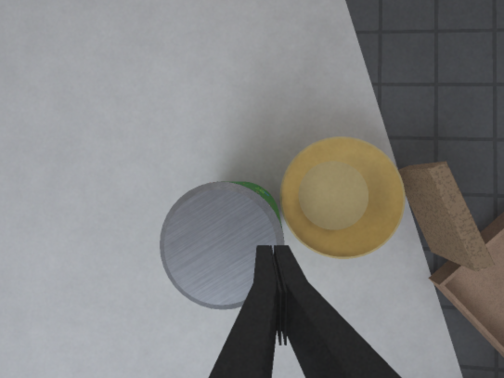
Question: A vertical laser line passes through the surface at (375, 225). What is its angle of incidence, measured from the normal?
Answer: 60 deg

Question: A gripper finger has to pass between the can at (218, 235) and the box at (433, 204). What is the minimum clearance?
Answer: 0.11 meters

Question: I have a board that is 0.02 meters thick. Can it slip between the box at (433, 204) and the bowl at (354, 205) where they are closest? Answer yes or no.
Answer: no

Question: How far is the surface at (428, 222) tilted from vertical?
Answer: 0 deg

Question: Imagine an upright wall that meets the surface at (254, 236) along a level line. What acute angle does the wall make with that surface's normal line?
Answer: 0 deg

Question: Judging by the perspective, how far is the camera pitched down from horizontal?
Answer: 86 deg

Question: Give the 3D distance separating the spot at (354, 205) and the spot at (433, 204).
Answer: 0.06 meters

